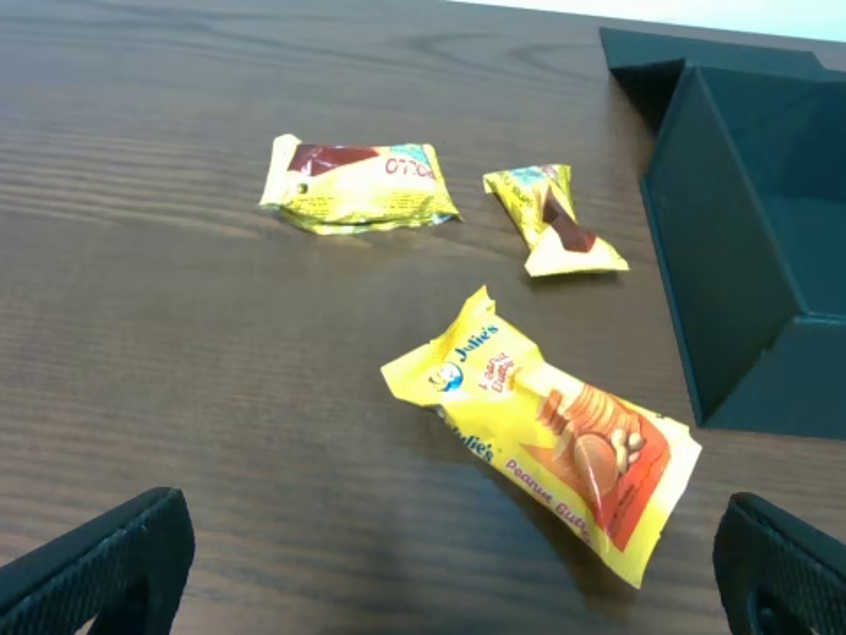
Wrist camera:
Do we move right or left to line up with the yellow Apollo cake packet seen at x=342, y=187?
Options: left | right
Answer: left
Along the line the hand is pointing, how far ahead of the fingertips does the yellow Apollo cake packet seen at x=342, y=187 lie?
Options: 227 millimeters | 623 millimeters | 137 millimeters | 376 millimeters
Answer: 227 millimeters
